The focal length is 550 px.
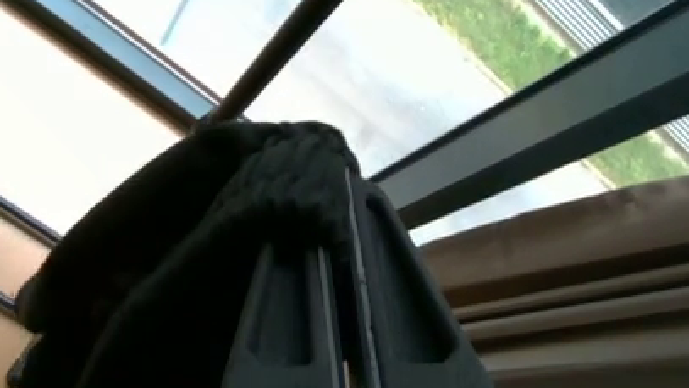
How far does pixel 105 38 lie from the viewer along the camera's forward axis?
124.4cm

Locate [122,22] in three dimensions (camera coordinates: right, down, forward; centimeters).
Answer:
(-53.7, -41.4, 129.0)

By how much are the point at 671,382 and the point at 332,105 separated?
2.775 feet

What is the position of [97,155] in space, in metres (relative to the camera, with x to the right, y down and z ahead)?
(-0.556, -0.088, 1.184)

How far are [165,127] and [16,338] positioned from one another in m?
0.579

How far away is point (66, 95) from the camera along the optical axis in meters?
1.191

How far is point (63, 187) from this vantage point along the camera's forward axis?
3.672 ft

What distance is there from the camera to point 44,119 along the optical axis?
114.3 cm

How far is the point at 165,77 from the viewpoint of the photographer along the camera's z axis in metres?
1.298

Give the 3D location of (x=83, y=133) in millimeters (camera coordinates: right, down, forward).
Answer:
(-587, -138, 1184)

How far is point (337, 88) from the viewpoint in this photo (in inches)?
49.63

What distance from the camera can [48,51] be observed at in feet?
3.931

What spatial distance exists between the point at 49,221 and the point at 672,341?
1.103m

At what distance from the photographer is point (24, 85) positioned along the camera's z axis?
114.3cm

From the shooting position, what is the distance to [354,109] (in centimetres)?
129.2

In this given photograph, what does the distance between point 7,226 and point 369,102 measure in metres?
0.810
